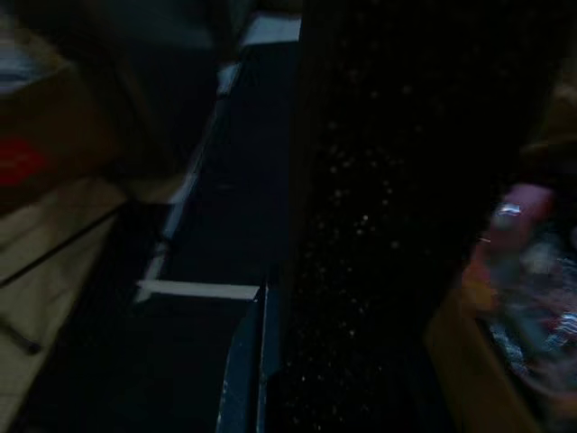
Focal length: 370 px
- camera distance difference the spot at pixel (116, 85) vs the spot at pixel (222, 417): 87.0cm
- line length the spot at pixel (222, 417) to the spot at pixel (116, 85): 103.1cm
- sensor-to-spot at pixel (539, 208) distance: 51.9cm
